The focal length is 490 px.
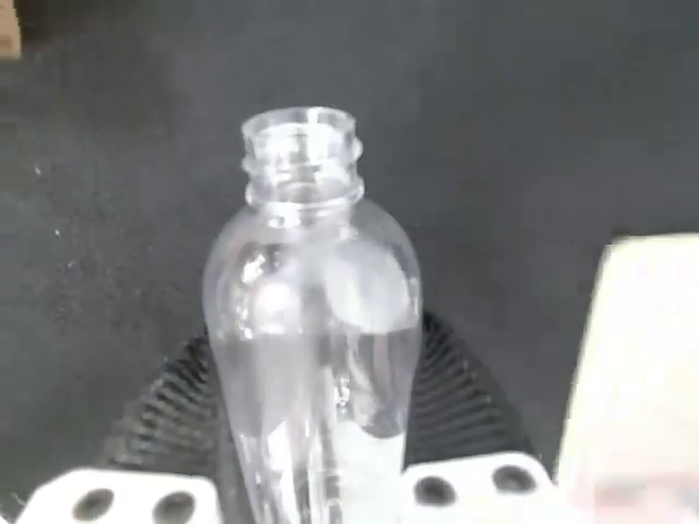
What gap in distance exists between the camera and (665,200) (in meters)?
0.18

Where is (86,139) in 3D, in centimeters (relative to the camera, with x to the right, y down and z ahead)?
(-8.1, -3.7, 15.8)

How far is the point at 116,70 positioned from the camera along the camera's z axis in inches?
5.93

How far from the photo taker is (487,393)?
97mm

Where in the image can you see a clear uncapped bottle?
(316,318)

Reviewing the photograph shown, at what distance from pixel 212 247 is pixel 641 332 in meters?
0.17

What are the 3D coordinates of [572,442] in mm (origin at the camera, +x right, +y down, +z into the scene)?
(103, 84, 224)

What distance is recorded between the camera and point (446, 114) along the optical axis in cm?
16.3

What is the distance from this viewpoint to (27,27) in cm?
14.5

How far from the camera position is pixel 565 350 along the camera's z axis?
20.5 cm

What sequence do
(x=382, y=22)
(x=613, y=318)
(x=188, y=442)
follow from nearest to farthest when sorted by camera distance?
(x=188, y=442)
(x=382, y=22)
(x=613, y=318)

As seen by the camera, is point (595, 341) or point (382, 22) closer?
point (382, 22)

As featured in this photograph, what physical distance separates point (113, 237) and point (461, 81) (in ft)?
0.42

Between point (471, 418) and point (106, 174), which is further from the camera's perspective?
point (106, 174)

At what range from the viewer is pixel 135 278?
17.9cm

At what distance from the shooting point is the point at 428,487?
7.7 cm

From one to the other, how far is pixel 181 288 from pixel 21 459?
0.11 meters

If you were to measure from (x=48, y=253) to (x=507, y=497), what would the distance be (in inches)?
6.50
